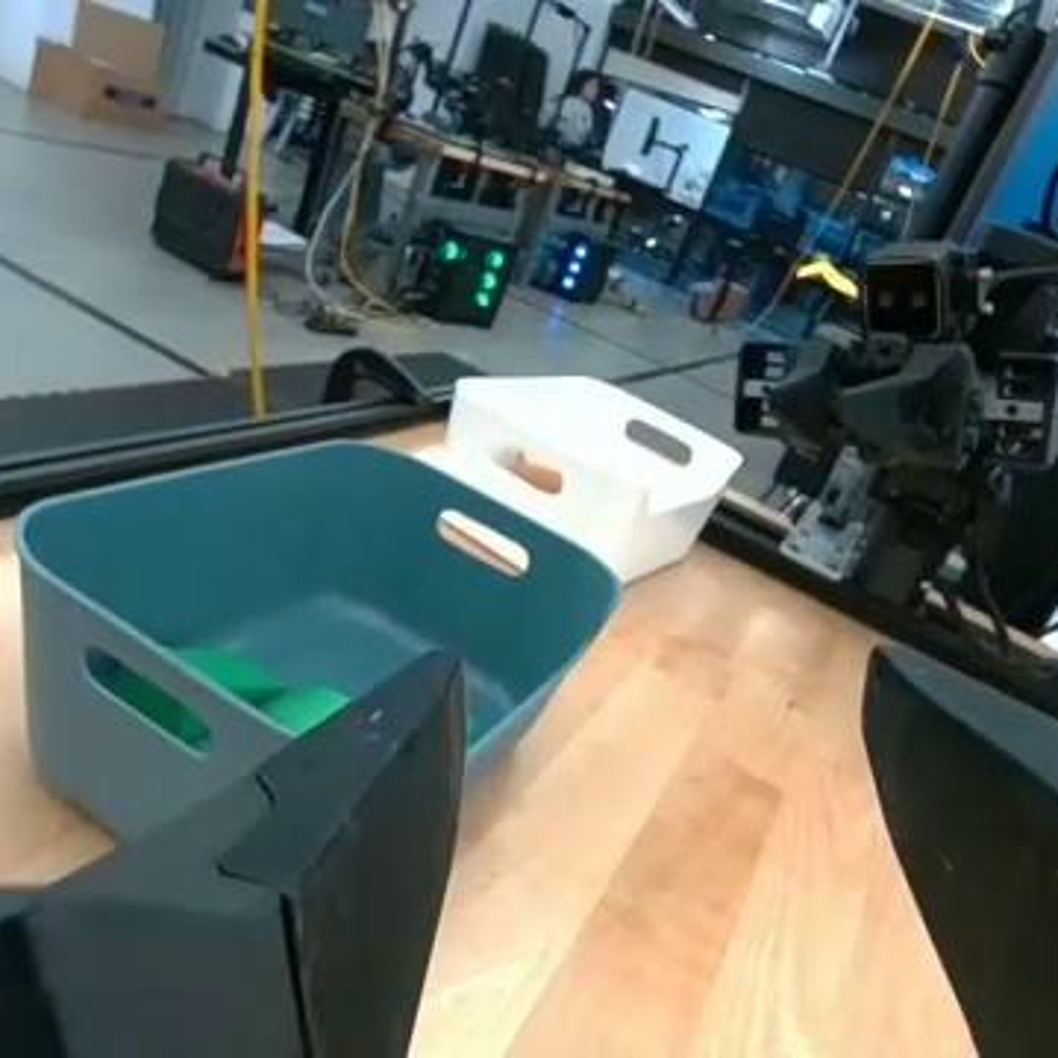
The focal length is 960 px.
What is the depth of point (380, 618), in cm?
43.0
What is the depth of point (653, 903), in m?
0.346
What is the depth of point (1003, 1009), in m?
0.078
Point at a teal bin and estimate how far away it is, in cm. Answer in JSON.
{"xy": [289, 559], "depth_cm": 41.2}
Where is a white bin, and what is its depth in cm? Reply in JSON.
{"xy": [642, 512], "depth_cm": 53.2}
